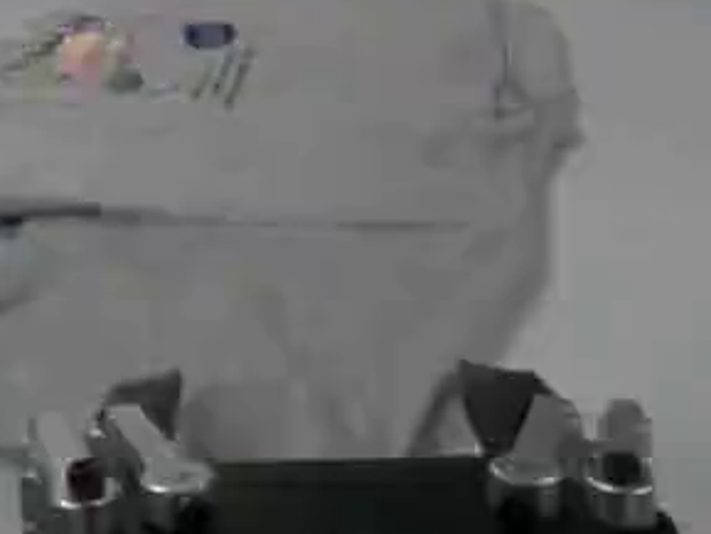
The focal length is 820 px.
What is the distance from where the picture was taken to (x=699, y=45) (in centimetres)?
51.9

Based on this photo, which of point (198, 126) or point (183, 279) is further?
point (198, 126)

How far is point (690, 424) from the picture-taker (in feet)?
0.789

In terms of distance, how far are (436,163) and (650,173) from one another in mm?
95

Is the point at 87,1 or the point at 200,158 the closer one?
the point at 200,158

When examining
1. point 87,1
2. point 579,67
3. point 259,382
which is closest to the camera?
point 259,382

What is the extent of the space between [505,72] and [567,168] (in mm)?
115

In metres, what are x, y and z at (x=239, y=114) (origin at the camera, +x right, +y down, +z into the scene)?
(-0.059, -0.077, 0.407)

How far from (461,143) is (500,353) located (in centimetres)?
15.0

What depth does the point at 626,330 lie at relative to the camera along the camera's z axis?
275 millimetres

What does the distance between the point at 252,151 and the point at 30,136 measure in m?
0.109

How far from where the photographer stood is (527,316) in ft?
0.921

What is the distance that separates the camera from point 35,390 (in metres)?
0.237

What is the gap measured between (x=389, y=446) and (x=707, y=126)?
275 mm

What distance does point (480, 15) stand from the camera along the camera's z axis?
1.809ft

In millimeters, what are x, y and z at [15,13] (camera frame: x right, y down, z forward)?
(-236, -176, 543)

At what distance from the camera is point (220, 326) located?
0.267 m

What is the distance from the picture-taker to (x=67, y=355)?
252mm

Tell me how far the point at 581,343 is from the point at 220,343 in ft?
0.381

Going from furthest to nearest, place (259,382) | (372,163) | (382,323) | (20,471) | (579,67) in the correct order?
1. (579,67)
2. (372,163)
3. (382,323)
4. (259,382)
5. (20,471)

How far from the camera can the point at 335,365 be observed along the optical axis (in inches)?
9.99

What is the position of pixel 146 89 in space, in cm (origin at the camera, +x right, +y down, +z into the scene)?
(-11.4, -9.6, 43.2)
